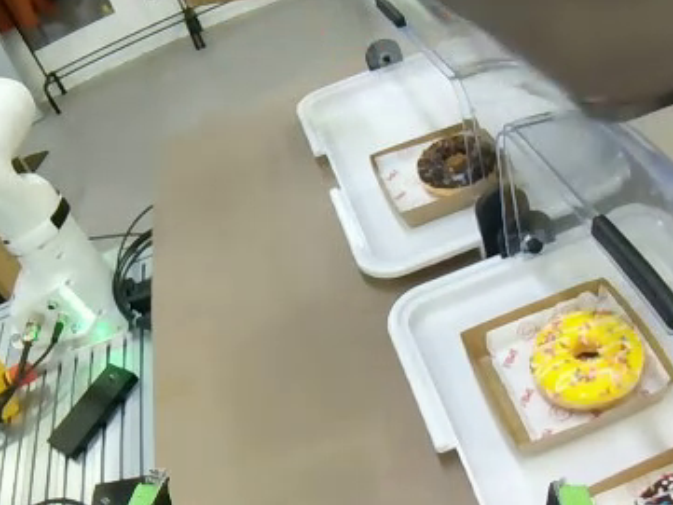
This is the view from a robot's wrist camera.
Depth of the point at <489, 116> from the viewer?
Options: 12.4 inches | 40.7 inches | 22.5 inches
22.5 inches

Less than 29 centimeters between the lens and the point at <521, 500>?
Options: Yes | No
No

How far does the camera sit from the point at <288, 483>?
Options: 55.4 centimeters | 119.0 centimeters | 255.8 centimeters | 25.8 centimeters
55.4 centimeters

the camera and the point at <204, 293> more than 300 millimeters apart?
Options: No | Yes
Yes

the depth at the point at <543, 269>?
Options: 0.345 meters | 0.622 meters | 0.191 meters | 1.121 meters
0.622 meters

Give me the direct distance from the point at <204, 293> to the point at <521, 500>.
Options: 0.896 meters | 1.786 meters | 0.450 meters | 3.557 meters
0.450 meters

